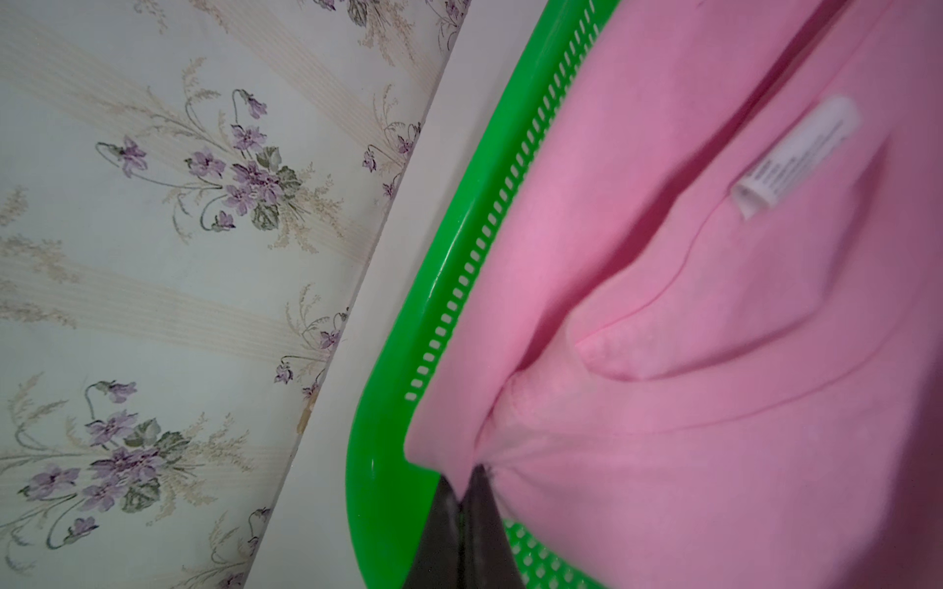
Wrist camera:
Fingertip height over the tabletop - 5.3 inches
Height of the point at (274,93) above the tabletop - 4.9 inches
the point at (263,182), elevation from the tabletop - 4.1 inches
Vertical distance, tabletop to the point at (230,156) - 5.2 inches
